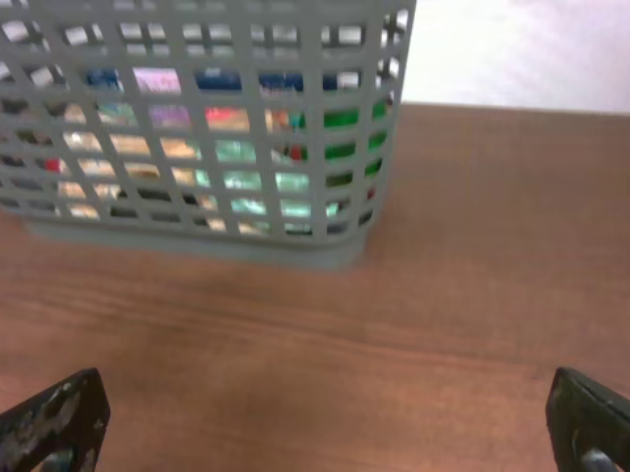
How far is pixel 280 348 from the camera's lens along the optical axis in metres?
0.300

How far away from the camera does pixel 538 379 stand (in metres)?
0.270

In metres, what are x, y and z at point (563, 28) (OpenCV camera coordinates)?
(0.299, -0.250, 0.496)

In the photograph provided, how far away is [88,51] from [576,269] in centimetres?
37.8

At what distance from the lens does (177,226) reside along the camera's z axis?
34.0 cm

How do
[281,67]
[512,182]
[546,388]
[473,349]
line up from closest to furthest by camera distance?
[546,388]
[281,67]
[473,349]
[512,182]

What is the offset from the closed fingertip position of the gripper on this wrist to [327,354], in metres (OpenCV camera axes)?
(0.006, 0.047, 0.199)

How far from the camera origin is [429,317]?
0.312m

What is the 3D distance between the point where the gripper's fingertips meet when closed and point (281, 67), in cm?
17.4

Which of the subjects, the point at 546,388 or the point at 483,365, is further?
the point at 483,365

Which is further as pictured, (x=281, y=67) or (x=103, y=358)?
(x=103, y=358)

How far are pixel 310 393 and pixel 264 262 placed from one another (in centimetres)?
12.7

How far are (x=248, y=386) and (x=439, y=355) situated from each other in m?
0.129

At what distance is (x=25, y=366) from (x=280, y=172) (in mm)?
224

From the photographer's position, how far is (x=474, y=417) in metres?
0.254

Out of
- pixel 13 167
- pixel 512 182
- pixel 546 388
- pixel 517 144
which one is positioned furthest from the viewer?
pixel 517 144

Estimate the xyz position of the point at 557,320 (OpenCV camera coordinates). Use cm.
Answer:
(17.7, 6.2, 30.4)

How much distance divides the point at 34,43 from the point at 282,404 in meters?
0.255

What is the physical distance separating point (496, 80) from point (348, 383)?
1.529 ft

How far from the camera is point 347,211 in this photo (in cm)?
30.3

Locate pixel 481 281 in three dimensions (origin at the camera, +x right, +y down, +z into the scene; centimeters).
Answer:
(13.3, 3.6, 33.6)

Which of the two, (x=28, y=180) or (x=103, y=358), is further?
(x=28, y=180)

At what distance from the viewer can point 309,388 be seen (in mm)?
275

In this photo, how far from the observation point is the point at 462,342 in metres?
0.294

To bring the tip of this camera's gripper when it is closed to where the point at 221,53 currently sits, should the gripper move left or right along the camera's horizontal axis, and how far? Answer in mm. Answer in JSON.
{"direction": "left", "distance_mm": 52}

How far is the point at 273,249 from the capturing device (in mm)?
348

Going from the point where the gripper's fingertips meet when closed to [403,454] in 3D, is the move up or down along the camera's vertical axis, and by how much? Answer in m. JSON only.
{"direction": "down", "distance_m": 0.091}
